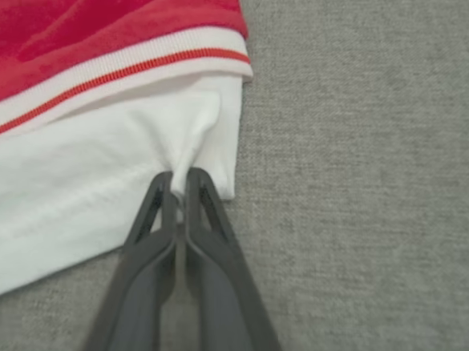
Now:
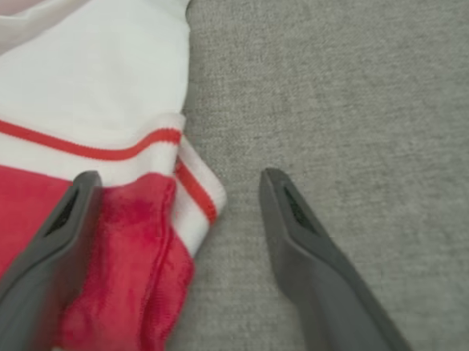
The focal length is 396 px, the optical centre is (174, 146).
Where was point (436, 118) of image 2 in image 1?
out of view
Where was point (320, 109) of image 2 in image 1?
out of view
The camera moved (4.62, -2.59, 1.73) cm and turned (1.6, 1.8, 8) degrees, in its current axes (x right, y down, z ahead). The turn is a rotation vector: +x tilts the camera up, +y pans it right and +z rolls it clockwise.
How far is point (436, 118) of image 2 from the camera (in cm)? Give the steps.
Match in image 1: out of view, so can't triangulate
Depth ≈ 10.2 cm
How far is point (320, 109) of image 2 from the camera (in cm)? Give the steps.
Match in image 1: out of view, so can't triangulate
Depth ≈ 11.1 cm
